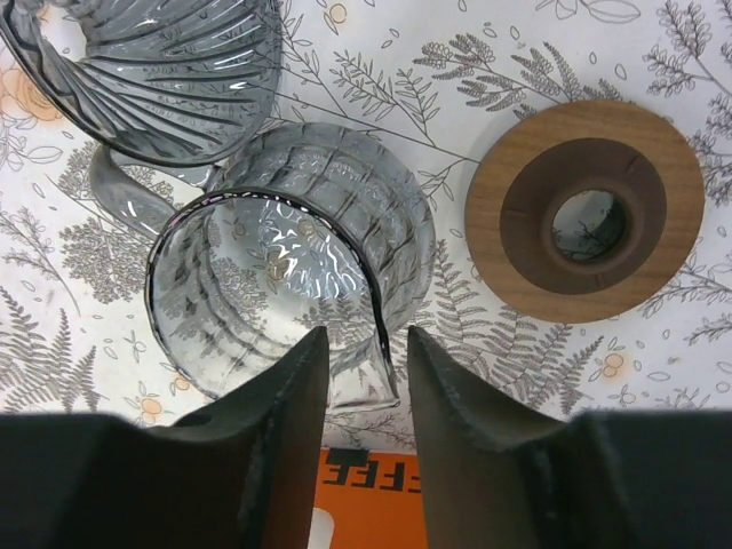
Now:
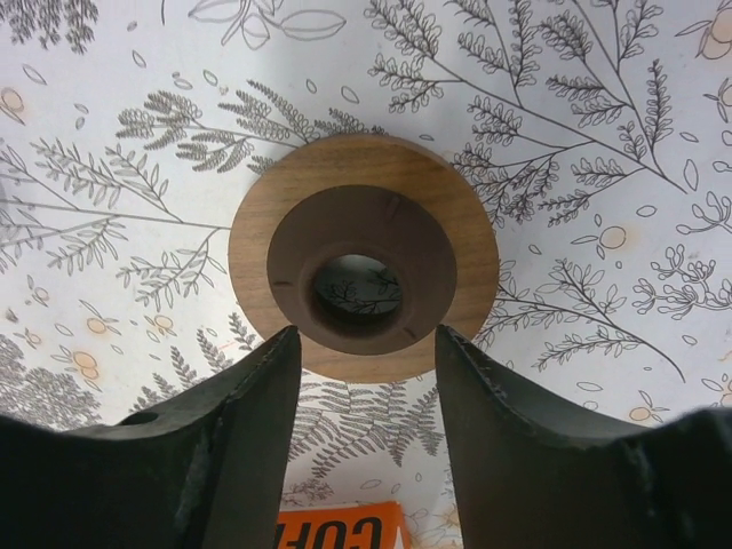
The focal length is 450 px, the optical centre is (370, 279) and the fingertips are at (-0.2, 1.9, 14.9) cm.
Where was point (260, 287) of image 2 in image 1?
[491, 210]
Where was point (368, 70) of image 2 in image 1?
[643, 55]
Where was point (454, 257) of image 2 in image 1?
[665, 219]
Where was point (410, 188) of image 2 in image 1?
[653, 152]
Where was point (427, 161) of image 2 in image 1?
[674, 134]
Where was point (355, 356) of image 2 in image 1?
[545, 292]
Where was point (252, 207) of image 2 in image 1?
[516, 138]
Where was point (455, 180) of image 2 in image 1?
[690, 154]
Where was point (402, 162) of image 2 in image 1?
[654, 130]
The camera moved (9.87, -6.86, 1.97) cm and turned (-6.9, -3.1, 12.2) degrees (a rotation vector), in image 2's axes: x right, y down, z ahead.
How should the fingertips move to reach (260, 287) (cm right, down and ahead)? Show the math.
Match in image 1: (491, 210)
Lens distortion: small
With the camera's turn undone = (491, 210) rotated by (6.9, 3.1, -12.2) degrees = (497, 124)
Shift in x = 497 - 260 = 237 px
Pixels from centre = 497 - 370 = 127 px
Depth = (focal length · move right - pixels from centre · move ahead) / shift = (450 · 9.87 - 127 · 1.97) / 237 = (4441.5 - 250.19) / 237 = 4191.31 / 237 = 17.7 cm
Right of the camera = (x - centre x) · depth / focal length = (260 - 370) · 17.7 / 450 = -4.3 cm
Down from the camera = (y - centre y) · depth / focal length = (287 - 279) · 17.7 / 450 = 0.3 cm
From the fingertips = (right, down, depth) - fingertips = (-4.3, 0.3, 17.7) - (-0.2, 1.9, 14.9) = (-4.1, -1.6, 2.8) cm
Would closing now pinch that exact spot? no
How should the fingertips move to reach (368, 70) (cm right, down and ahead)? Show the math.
Match in image 1: (643, 55)
Lens distortion: small
With the camera's turn undone = (643, 55) rotated by (6.9, 3.1, -12.2) degrees = (635, -90)
Shift in x = 635 - 368 = 267 px
Pixels from centre = 635 - 370 = 265 px
Depth = (focal length · move right - pixels from centre · move ahead) / shift = (450 · 9.87 - 265 · 1.97) / 267 = (4441.5 - 522.05) / 267 = 3919.45 / 267 = 14.7 cm
Right of the camera = (x - centre x) · depth / focal length = (368 - 370) · 14.7 / 450 = -0.1 cm
Down from the camera = (y - centre y) · depth / focal length = (70 - 279) · 14.7 / 450 = -6.8 cm
From the fingertips = (right, down, depth) - fingertips = (-0.1, -6.8, 14.7) - (-0.2, 1.9, 14.9) = (0.1, -8.7, -0.2) cm
Would closing now pinch that exact spot? no
